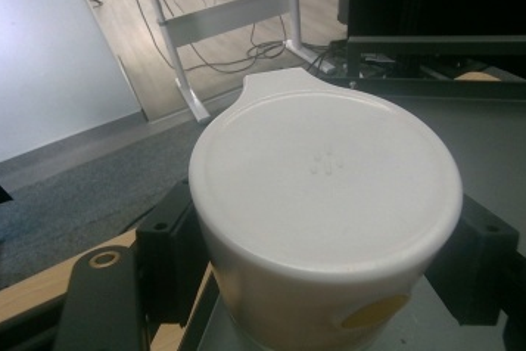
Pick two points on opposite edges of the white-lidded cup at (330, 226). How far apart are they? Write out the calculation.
Physical span ~ 6.2 cm
Endpoints: (199, 139), (414, 282)
Span in the image = sqrt((414 - 199)**2 + (282 - 139)**2) = 258 px
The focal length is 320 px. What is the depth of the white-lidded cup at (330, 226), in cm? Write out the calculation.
Distance = focal length * physical span / span in the image = 320 * 6.2 / 258 = 7.7 cm
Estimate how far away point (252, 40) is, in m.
2.304
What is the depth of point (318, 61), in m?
2.012
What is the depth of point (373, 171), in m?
0.079
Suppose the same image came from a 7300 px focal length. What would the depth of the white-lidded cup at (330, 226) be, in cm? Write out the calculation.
Distance = focal length * physical span / span in the image = 7300 * 6.2 / 258 = 175.4 cm
